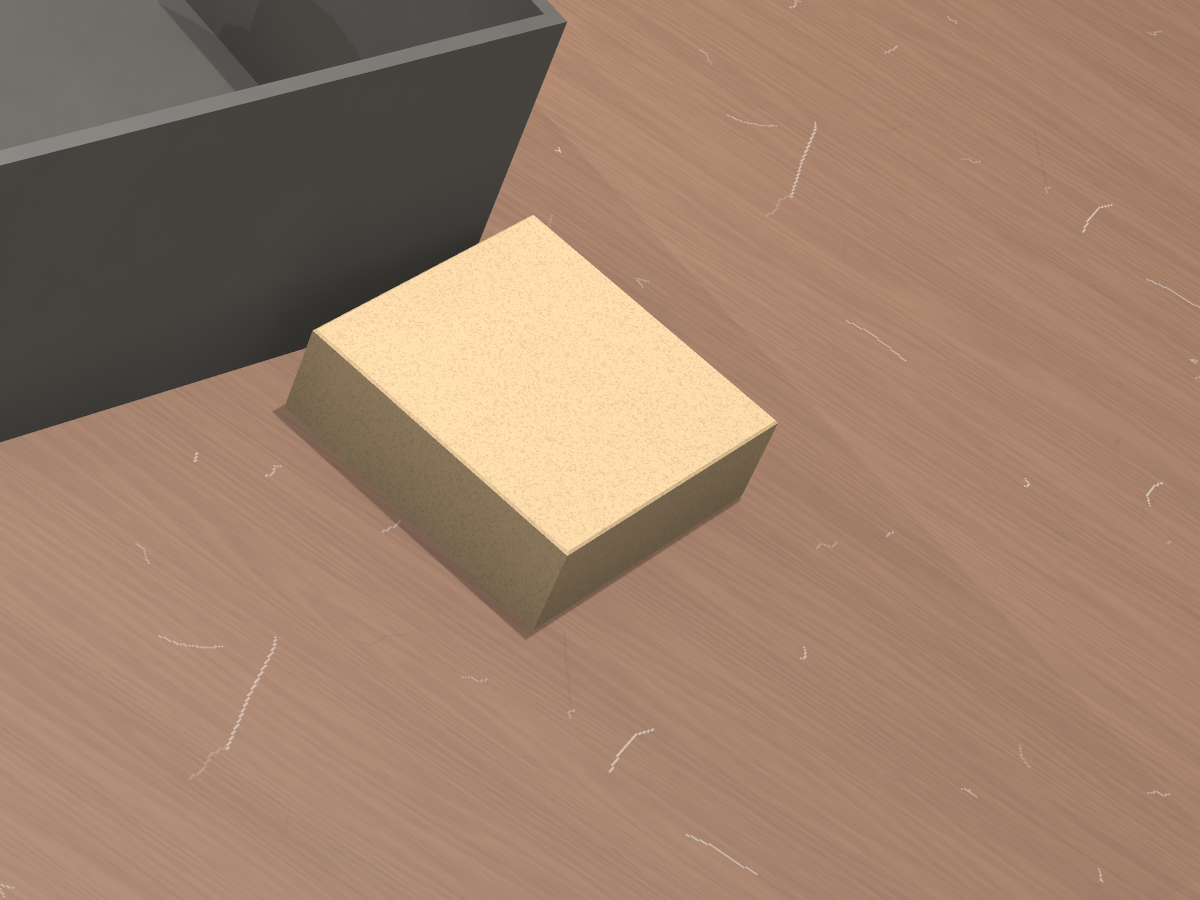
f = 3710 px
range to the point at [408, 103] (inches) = 43.5
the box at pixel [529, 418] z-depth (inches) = 44.3
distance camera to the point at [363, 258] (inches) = 45.3
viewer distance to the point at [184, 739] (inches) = 40.9
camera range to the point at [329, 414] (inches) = 44.6
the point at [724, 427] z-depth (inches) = 45.3
